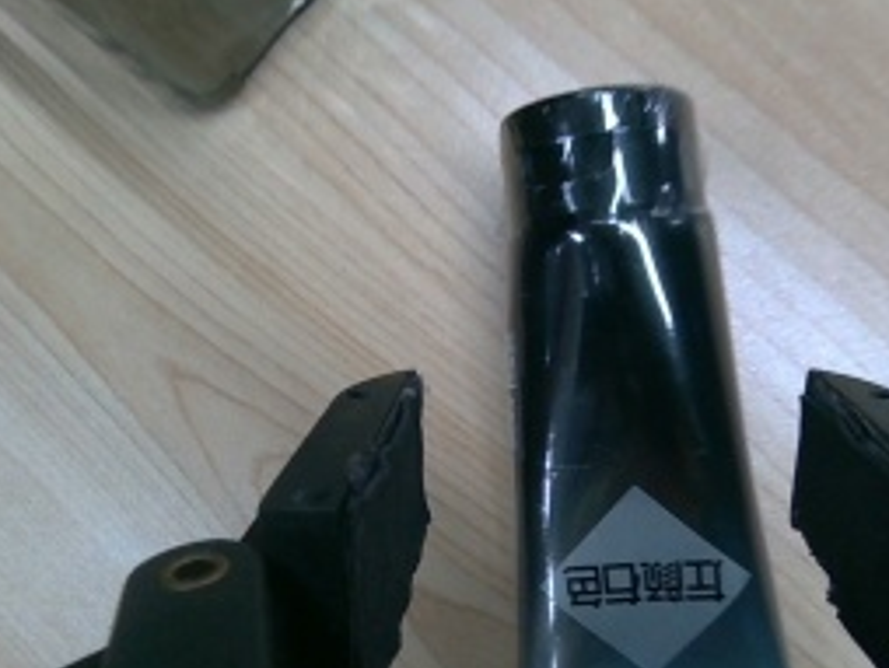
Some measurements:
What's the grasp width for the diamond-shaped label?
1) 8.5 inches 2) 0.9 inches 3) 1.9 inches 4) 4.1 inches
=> 2
